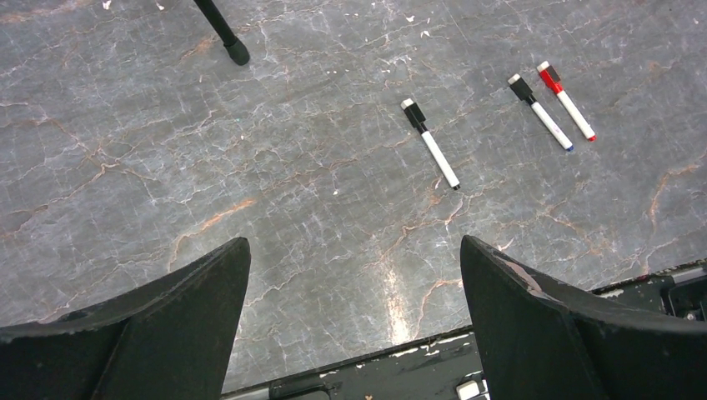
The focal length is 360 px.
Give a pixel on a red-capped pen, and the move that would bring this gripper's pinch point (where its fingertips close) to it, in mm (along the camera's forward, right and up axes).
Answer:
(565, 100), offset (288, 255, 142)

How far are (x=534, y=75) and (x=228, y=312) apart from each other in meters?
0.456

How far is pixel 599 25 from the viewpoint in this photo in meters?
0.480

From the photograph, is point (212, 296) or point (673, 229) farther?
point (673, 229)

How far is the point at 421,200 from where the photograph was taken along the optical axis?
1.252 ft

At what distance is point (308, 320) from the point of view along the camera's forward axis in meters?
0.337

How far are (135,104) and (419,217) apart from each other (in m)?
0.297

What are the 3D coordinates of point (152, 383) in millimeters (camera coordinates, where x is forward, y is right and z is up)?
(78, -45, -40)

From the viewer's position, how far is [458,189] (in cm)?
39.3

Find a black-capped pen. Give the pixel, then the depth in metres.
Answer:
[428, 144], 0.390 metres

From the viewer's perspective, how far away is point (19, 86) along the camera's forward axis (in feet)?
1.044

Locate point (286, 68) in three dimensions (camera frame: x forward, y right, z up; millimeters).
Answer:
(374, -76, 138)

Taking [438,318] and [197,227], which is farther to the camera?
[438,318]

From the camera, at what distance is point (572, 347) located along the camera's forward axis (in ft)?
0.234

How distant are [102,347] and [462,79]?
1.398ft

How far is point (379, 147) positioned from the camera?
38.1 centimetres

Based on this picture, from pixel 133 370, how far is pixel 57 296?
31.0 cm

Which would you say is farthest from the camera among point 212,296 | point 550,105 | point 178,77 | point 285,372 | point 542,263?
point 550,105

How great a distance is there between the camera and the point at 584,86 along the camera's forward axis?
1.497ft
